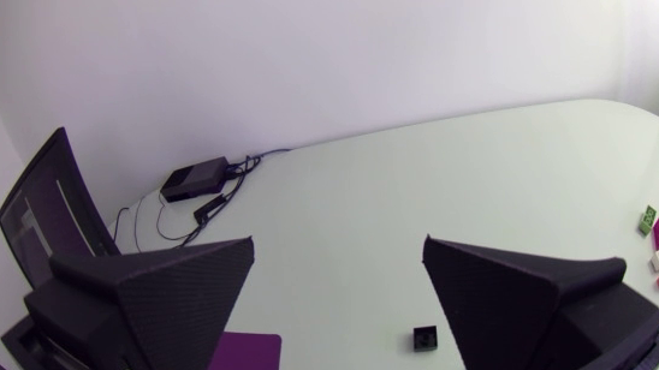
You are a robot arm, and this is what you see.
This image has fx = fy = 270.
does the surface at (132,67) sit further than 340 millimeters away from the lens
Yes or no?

Yes

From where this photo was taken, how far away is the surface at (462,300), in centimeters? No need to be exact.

8 centimeters

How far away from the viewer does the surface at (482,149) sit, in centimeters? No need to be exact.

58 centimeters

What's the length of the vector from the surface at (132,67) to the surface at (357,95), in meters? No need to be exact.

0.73 meters

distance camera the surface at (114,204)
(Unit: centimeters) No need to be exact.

108 centimeters

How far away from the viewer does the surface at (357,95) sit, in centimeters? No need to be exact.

71 centimeters

